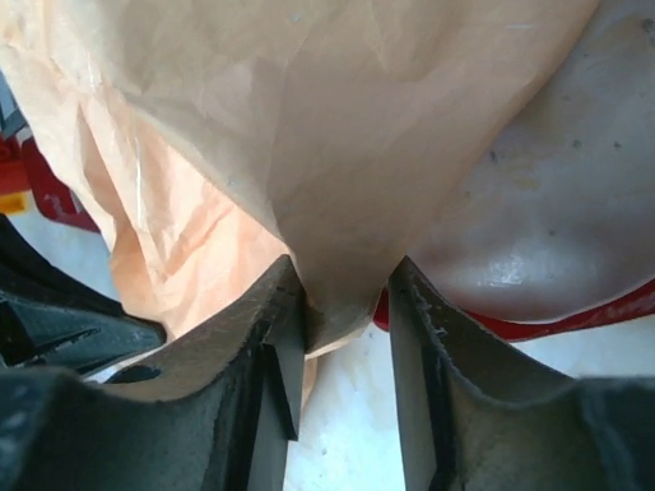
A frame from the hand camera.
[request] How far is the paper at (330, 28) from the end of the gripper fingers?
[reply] 75 mm
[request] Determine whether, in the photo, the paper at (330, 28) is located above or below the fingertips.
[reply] above
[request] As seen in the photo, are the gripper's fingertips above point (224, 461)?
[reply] yes
